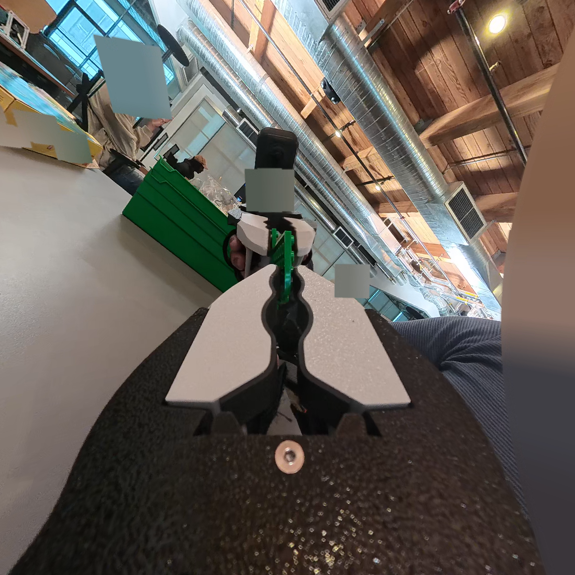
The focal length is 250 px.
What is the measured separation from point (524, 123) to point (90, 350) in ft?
11.705

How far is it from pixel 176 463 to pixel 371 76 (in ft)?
10.173

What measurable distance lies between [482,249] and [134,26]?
637.0cm

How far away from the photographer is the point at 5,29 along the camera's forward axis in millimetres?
1619

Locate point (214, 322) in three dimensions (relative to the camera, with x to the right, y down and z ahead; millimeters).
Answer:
(-26, 12, 88)

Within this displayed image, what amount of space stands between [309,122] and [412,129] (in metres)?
3.001

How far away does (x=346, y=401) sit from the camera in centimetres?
6.4

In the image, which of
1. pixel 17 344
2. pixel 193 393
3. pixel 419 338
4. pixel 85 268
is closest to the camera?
pixel 193 393

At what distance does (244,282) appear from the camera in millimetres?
110

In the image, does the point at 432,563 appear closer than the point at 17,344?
Yes

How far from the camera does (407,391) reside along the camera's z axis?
66 mm

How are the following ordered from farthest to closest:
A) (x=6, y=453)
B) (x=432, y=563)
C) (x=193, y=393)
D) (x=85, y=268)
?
(x=85, y=268) → (x=6, y=453) → (x=193, y=393) → (x=432, y=563)

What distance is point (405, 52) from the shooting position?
103.08 inches

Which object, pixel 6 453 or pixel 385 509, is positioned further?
pixel 6 453

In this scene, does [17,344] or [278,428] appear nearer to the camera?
[17,344]

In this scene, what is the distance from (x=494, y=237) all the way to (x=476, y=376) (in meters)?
4.596

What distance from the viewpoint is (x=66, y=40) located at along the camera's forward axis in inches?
156.01

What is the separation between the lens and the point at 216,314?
91 millimetres

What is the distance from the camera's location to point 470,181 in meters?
3.351

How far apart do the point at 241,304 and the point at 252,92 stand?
5.953 meters

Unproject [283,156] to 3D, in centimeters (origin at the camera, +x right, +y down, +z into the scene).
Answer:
(-0.5, -14.6, 27.3)

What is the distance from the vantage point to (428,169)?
2.702m

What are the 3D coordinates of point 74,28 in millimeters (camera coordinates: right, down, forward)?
(-3480, -4230, 3969)
